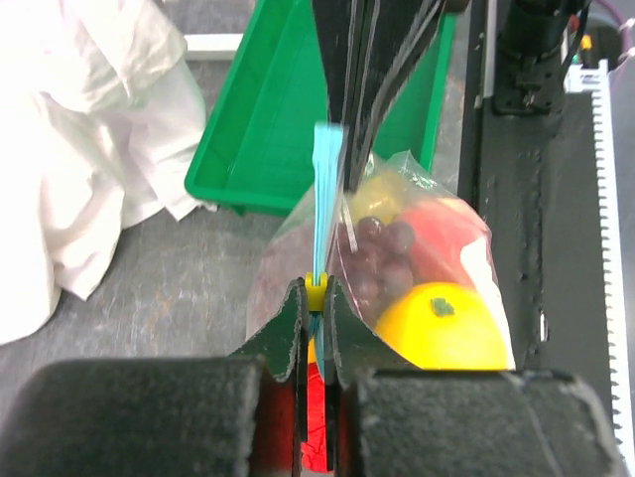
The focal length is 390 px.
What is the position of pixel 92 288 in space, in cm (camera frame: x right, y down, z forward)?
(-26.6, 5.6, 44.4)

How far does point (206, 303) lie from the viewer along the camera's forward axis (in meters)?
0.42

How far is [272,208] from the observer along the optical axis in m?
0.38

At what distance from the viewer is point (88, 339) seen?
0.43 metres

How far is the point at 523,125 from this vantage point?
0.42 m

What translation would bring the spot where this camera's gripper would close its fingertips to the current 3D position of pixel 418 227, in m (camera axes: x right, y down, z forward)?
(0.057, -0.026, 0.078)

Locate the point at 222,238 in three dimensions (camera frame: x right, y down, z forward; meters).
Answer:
(-0.115, -0.002, 0.444)

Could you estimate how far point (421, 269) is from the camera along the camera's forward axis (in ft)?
0.74

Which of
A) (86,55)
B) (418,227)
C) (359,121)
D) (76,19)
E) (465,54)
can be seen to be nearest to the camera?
(359,121)

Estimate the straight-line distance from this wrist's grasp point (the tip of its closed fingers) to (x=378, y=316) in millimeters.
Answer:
82

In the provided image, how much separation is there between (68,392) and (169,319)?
421 millimetres

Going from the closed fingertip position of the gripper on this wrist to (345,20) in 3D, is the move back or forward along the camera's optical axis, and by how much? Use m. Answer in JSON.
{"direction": "back", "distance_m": 0.035}

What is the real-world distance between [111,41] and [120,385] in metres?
0.28

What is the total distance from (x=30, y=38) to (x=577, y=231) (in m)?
0.47

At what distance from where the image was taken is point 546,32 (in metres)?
0.40

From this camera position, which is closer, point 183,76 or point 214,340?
point 183,76

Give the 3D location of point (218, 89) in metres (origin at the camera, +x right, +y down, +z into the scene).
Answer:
(-0.143, -0.206, 0.531)

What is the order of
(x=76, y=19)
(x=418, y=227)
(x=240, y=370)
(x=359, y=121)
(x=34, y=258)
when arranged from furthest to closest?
(x=34, y=258)
(x=76, y=19)
(x=418, y=227)
(x=359, y=121)
(x=240, y=370)

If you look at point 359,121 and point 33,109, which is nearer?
point 359,121

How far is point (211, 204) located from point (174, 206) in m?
0.05

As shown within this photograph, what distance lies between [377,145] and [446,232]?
0.803 feet

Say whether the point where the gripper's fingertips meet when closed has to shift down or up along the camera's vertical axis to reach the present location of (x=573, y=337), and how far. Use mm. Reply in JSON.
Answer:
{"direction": "down", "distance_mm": 66}

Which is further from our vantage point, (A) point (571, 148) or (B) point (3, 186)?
(A) point (571, 148)

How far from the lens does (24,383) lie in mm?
426

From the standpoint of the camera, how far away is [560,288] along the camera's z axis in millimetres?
354

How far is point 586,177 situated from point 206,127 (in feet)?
1.31

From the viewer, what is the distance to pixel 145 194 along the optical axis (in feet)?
1.55
